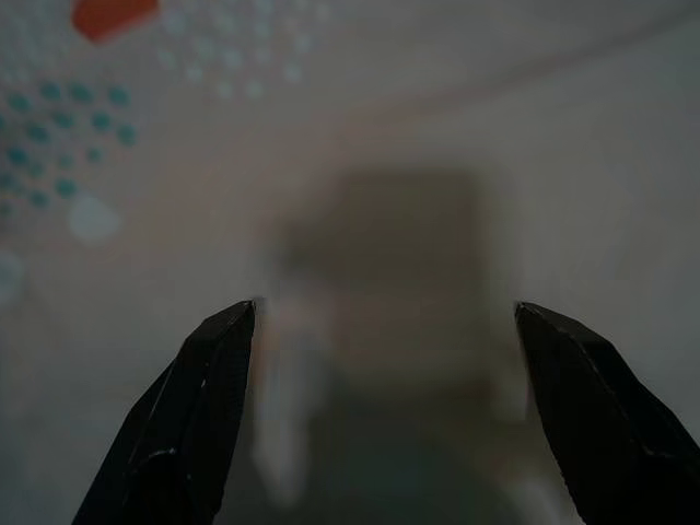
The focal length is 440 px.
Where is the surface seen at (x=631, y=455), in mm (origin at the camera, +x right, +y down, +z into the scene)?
(43, 30, 67)

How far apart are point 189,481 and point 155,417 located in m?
0.011

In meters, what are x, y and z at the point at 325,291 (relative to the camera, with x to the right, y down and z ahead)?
(-0.007, 0.009, 0.118)

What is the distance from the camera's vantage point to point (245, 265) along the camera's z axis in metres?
0.120

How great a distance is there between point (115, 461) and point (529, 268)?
10.2 centimetres

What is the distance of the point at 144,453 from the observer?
0.066 meters

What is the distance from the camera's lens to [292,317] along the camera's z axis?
0.383 ft

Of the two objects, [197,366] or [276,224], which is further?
[276,224]

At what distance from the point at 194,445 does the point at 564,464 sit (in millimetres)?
69

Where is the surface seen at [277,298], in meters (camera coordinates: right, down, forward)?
(-0.020, 0.011, 0.118)

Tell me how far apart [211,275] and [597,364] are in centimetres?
9.2

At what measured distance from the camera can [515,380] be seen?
11.0 centimetres

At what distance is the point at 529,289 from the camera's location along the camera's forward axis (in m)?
0.117

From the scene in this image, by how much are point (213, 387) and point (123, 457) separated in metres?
0.018

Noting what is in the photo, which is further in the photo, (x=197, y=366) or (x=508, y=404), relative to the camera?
(x=508, y=404)

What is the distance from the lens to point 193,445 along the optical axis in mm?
69

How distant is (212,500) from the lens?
0.253 feet

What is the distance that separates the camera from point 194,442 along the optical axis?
0.070 meters

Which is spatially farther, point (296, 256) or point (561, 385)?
point (296, 256)

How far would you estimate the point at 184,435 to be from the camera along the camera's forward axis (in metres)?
0.068
